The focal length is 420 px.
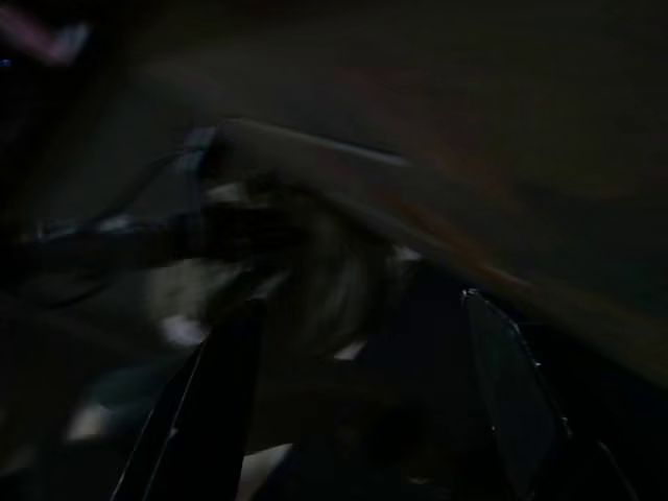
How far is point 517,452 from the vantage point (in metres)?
0.082

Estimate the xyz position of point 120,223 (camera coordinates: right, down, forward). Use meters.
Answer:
(-0.193, -0.015, 0.381)

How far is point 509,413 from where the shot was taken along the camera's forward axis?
0.281 ft

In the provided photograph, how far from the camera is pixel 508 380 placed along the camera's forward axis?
0.282 ft

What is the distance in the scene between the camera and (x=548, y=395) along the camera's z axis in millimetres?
72

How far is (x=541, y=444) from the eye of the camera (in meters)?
0.072

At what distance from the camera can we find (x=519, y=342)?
0.083 meters

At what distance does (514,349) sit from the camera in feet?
0.276

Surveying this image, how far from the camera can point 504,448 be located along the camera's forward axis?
8.8cm

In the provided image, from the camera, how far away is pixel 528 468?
0.077 meters
